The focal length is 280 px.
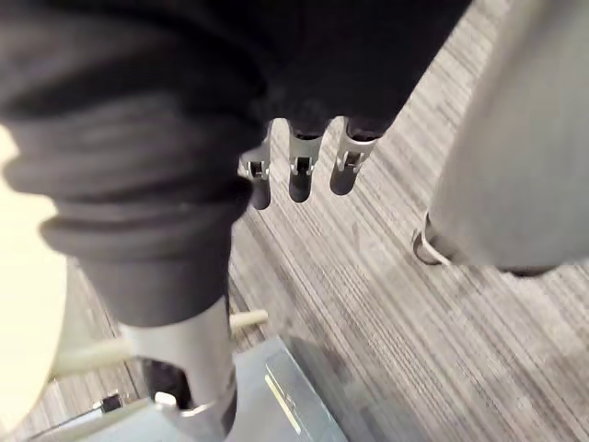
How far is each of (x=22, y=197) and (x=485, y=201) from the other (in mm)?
362

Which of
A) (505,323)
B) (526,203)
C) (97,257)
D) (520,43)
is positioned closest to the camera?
(97,257)

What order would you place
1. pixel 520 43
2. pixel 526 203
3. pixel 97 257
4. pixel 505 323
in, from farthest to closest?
pixel 505 323 → pixel 526 203 → pixel 520 43 → pixel 97 257

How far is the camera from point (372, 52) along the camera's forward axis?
0.06 metres

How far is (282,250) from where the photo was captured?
23.38 inches

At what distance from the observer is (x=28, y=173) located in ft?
0.15

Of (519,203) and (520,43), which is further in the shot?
(519,203)

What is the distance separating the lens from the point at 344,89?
0.238ft

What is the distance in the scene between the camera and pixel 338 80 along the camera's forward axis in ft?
0.23

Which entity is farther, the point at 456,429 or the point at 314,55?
the point at 456,429

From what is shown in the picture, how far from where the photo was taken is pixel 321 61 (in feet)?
0.20

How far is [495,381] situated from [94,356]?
21.82 inches

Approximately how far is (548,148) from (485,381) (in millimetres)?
478

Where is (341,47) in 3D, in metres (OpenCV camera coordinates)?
(0.012, -0.039, 0.059)

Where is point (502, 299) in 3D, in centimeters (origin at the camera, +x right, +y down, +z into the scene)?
(34.8, 11.1, 44.7)

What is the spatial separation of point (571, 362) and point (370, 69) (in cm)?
57.8

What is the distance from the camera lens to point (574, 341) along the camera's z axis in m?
0.41

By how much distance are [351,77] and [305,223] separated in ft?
1.69

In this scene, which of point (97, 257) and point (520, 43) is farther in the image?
point (520, 43)

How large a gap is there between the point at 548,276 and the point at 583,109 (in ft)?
1.54

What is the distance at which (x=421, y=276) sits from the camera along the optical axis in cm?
49.1

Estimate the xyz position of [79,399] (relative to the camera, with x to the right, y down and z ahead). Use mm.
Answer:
(-583, 471, 767)

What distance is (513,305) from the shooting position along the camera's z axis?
0.44 metres
